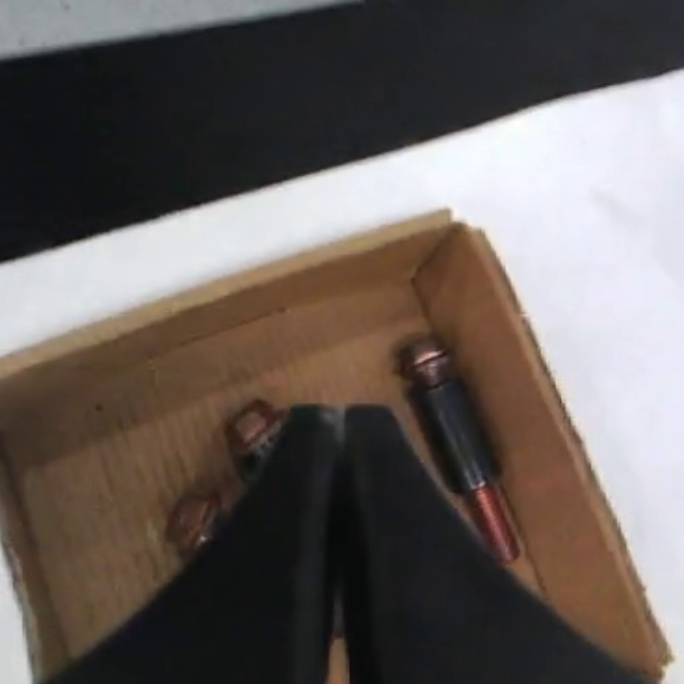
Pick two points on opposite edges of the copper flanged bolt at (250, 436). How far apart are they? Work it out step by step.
Real span ≈ 2.0 cm
Edge pixels: (233, 456), (274, 408)
Span in the image = √((274 − 233)² + (456 − 408)²) = 63 px
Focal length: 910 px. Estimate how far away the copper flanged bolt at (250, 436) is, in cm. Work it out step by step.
Depth = focal length × real span / span in the image = 910 × 2.0 / 63 = 28.9 cm
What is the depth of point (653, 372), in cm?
36.1
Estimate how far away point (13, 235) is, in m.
0.297
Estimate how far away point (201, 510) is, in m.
0.270
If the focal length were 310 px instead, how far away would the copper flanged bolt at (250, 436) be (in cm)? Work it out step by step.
Depth = focal length × real span / span in the image = 310 × 2.0 / 63 = 9.8 cm
